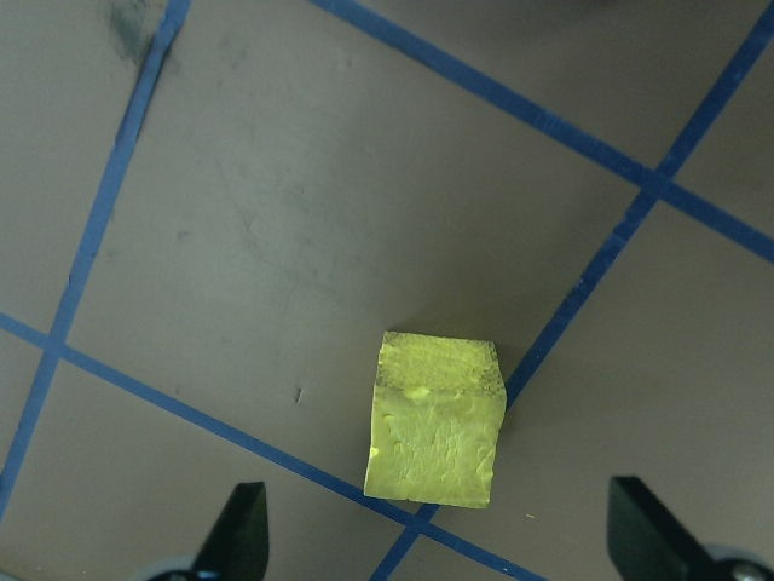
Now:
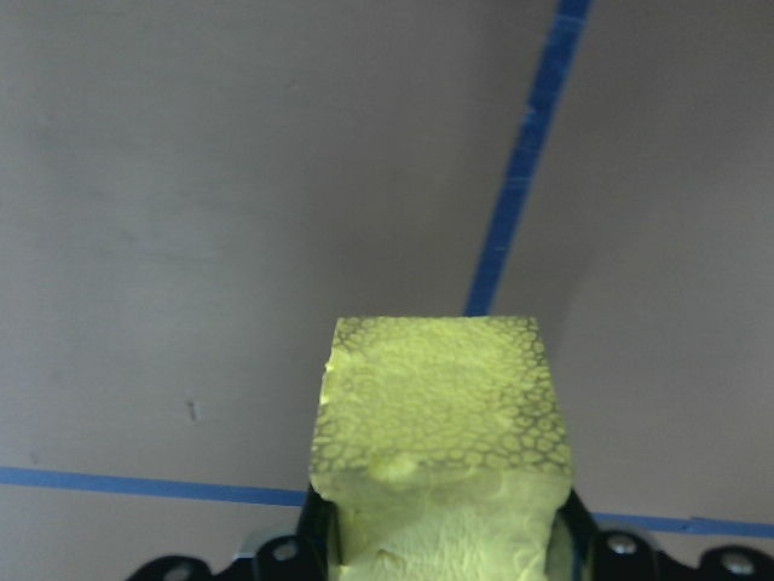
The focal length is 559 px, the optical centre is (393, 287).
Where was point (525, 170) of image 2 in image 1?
[569, 315]
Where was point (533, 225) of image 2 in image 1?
[563, 351]
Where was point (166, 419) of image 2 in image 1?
[276, 395]
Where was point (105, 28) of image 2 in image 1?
[361, 157]
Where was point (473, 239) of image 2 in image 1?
[523, 346]
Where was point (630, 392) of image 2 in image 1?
[593, 489]
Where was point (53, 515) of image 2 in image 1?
[163, 436]
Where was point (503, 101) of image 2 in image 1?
[569, 271]
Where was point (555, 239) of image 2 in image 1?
[574, 364]
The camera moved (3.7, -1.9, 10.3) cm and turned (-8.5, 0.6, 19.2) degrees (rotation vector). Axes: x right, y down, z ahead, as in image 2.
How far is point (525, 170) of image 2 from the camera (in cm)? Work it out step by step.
Match in image 1: (569, 315)
Lens distortion: small
With the camera's turn undone = (569, 315) rotated by (8.5, -0.6, -19.2) degrees = (550, 174)
Disparity in x = 550 - 525 = 25 px
Pixels from centre = 550 - 393 = 157 px
Depth = (focal length · move right - pixels from centre · move ahead) / disparity = (559 · 3.7 - 157 · 10.3) / 25 = (2068.3 - 1617.1) / 25 = 451.2 / 25 = 18.0 cm
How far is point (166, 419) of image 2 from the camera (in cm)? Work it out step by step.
Match in image 1: (276, 395)
Lens distortion: small
With the camera's turn undone = (276, 395) rotated by (8.5, -0.6, -19.2) degrees = (300, 345)
Disparity in x = 300 - 166 = 134 px
Pixels from centre = 300 - 393 = -93 px
Depth = (focal length · move right - pixels from centre · move ahead) / disparity = (559 · 3.7 - (-93) · 10.3) / 134 = (2068.3 - (-957.9)) / 134 = 3026.2 / 134 = 22.6 cm
